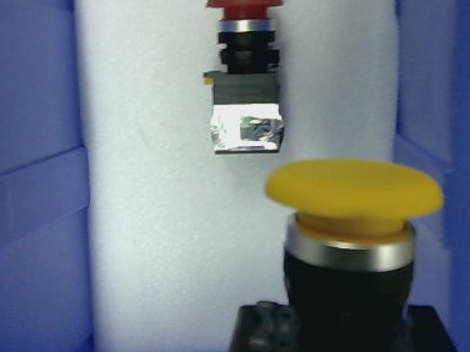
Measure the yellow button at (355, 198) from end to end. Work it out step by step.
Physical size: about 4.4 cm
Edge pixels: (266, 193), (441, 203)
Apparent size = sqrt((441 - 266)^2 + (203 - 193)^2) = 175 px
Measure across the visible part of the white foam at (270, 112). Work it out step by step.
Physical size: about 16.9 cm
Edge pixels: (83, 123), (395, 105)
Apparent size = sqrt((395 - 83)^2 + (123 - 105)^2) = 313 px
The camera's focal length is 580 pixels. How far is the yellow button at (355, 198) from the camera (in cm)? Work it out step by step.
Depth = focal length * physical size / apparent size = 580 * 4.4 / 175 = 14.6 cm
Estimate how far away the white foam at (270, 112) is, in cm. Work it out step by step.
Depth = focal length * physical size / apparent size = 580 * 16.9 / 313 = 31.3 cm
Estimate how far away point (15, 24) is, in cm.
25.7
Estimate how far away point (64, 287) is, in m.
0.297
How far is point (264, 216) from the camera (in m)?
0.320
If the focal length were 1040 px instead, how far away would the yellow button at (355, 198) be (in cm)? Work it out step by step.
Depth = focal length * physical size / apparent size = 1040 * 4.4 / 175 = 26.1 cm
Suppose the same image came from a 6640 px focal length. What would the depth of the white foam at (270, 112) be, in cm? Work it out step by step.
Depth = focal length * physical size / apparent size = 6640 * 16.9 / 313 = 358.5 cm
